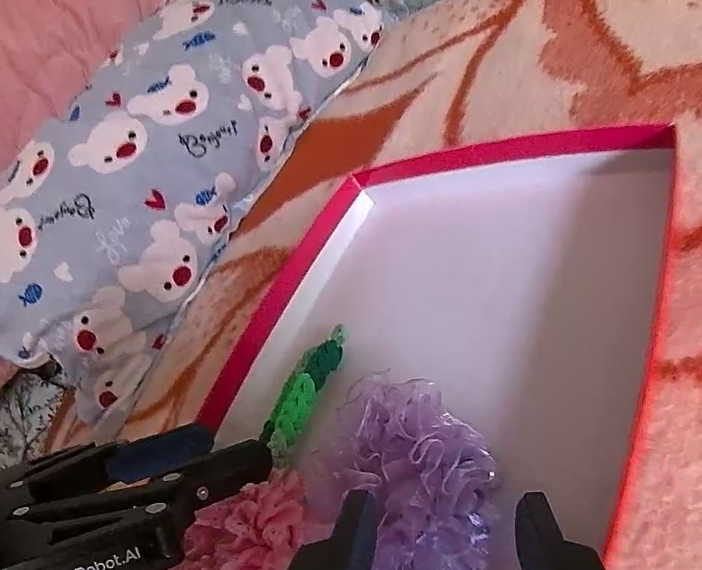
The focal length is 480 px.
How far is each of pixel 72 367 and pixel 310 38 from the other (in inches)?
15.64

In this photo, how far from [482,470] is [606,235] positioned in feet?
0.390

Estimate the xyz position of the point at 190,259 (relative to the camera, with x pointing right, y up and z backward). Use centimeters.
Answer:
(-14.7, 2.8, -42.5)

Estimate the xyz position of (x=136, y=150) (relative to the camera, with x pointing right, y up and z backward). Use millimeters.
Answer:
(-194, 127, -391)

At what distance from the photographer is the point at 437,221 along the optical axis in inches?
10.57

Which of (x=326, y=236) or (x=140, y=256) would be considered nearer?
(x=326, y=236)

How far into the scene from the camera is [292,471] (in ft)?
0.634

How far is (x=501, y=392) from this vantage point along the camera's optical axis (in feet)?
0.562

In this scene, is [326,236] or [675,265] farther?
[326,236]

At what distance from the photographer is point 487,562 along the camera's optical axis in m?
0.126

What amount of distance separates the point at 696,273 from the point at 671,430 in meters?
0.069

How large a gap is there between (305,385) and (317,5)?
44.6 centimetres

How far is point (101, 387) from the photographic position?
1.278ft

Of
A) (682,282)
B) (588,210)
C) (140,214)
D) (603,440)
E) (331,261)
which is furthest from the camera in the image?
(140,214)

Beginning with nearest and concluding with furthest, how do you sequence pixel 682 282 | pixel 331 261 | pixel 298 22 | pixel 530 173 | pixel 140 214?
pixel 682 282, pixel 530 173, pixel 331 261, pixel 140 214, pixel 298 22

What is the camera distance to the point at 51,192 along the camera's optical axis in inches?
14.59

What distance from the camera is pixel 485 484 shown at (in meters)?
0.141

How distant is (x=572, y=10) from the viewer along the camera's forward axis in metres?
0.313

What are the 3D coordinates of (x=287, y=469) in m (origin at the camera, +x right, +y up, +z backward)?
(-0.029, -0.077, -0.193)

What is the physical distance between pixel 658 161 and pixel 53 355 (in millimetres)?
494

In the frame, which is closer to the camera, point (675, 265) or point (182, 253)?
point (675, 265)

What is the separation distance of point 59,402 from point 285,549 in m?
0.543

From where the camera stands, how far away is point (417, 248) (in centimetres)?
26.3
